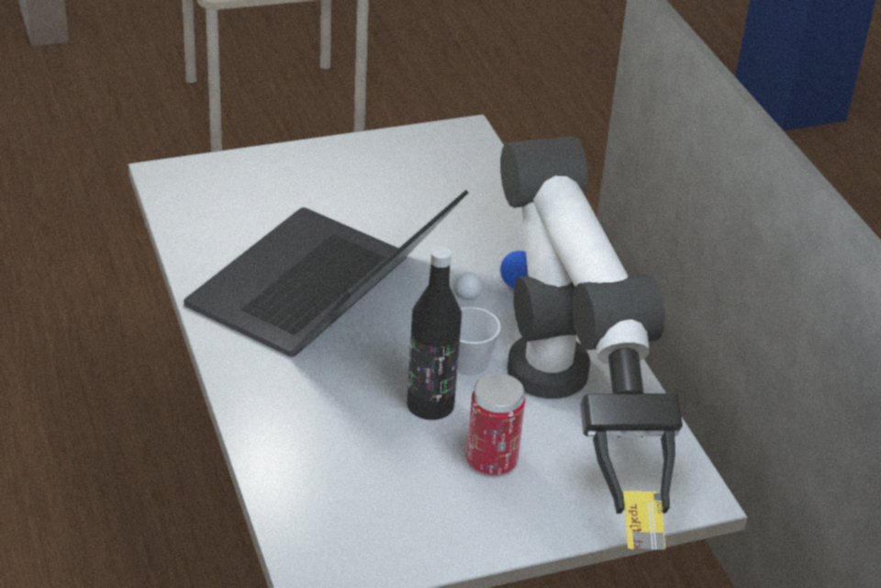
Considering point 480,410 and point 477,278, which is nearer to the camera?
point 480,410

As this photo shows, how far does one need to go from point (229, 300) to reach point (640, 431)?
77.0cm

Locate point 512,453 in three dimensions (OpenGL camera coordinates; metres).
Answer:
(0.108, -0.238, -2.477)

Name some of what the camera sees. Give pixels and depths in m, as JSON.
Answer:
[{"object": "cup", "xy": [476, 340], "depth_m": 2.709}, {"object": "jar", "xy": [496, 424], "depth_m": 2.426}]

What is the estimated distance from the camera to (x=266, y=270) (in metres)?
2.840

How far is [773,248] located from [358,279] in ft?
2.350

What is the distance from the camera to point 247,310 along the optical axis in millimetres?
2752

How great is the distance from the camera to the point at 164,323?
3742 millimetres

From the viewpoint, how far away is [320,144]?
124.98 inches

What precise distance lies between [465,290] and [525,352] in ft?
0.620

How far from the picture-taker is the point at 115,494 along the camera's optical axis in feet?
10.889

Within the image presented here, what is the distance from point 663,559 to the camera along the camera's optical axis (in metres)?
3.262

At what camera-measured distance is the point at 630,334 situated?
7.945 feet

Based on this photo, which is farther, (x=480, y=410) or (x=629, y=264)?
(x=629, y=264)

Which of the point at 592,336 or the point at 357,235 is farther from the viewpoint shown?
the point at 357,235

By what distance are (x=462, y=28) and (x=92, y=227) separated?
139.5cm

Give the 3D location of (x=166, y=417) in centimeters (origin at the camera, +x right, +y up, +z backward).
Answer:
(-58.0, -26.1, -350.3)

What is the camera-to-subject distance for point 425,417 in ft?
8.475
